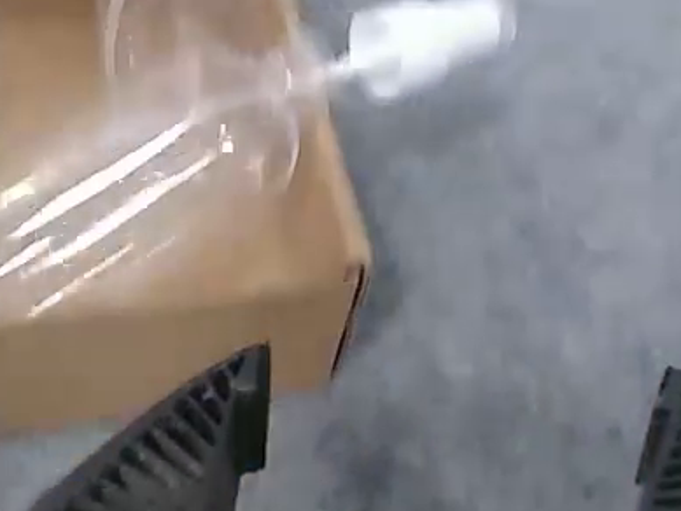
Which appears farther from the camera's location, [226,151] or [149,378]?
[226,151]

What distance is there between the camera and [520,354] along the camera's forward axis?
0.216 m

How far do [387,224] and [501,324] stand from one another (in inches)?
1.75

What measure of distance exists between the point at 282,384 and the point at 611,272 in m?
0.104

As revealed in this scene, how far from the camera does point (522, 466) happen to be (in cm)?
20.0

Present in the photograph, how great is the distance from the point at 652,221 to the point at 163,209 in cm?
15.2

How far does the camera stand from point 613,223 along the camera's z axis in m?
0.244

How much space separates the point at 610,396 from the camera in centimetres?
21.3

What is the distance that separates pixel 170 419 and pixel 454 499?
105 millimetres

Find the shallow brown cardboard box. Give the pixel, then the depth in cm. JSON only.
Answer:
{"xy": [44, 366], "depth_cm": 18.1}

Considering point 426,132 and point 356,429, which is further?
point 426,132

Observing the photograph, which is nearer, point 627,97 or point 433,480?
point 433,480

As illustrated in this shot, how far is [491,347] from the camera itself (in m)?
0.217

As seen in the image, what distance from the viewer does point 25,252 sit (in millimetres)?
231

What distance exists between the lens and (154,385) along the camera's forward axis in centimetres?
19.5

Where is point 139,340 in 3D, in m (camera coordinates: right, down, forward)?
(-0.046, 0.019, 0.182)

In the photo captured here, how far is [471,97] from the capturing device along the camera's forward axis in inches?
10.71

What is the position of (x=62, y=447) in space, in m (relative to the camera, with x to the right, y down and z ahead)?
(-0.066, 0.045, 0.193)
